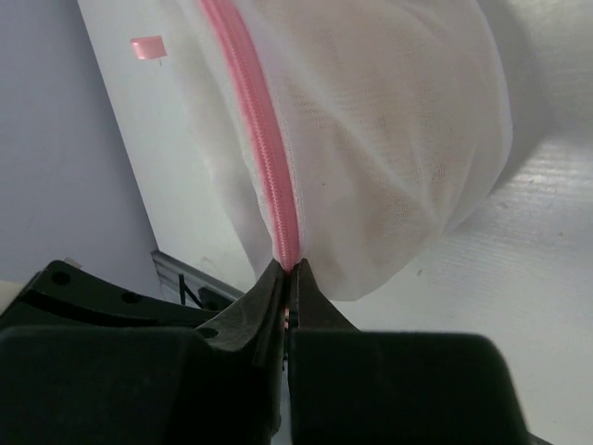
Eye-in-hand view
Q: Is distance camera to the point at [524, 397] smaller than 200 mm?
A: No
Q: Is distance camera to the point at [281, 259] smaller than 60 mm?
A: No
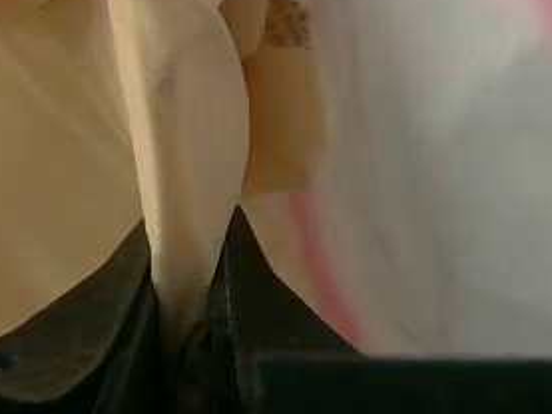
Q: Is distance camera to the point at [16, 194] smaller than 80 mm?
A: No
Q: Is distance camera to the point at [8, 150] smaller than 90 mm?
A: No
